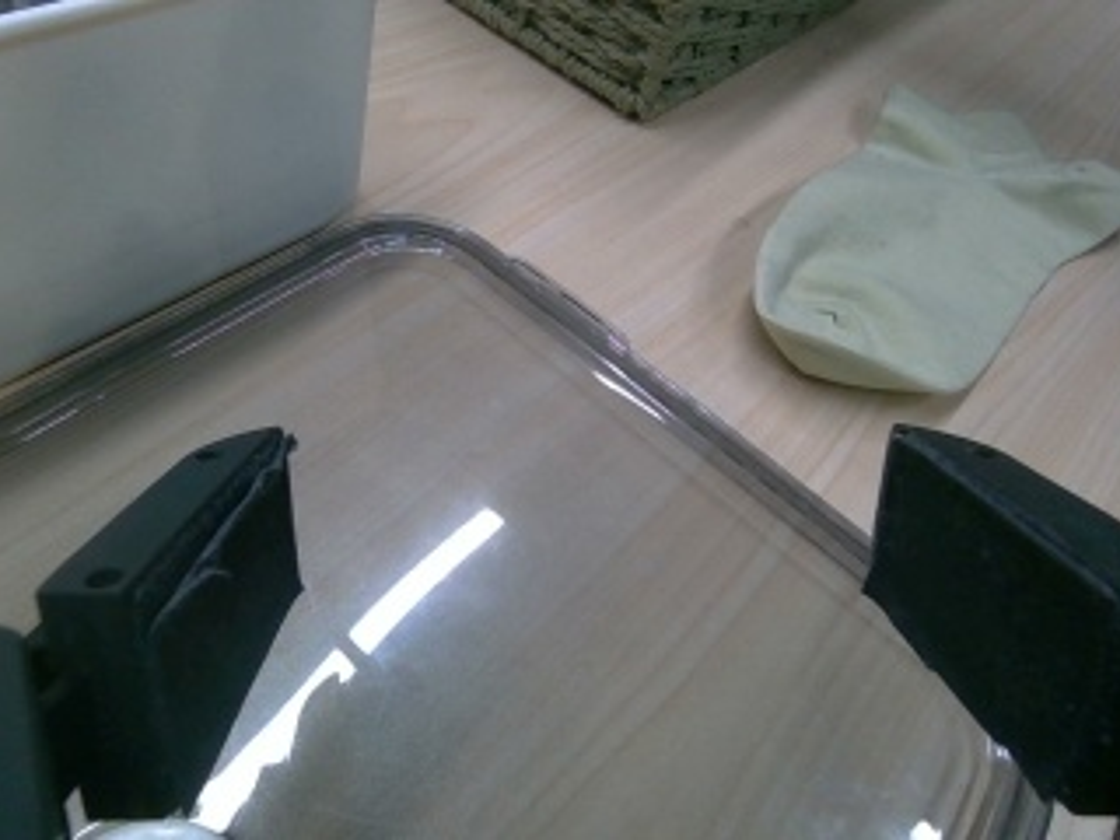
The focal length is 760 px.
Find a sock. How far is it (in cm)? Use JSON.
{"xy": [925, 236], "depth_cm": 25.2}
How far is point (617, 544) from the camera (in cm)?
16.5
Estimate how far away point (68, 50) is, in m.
0.119
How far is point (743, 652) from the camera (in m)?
0.155
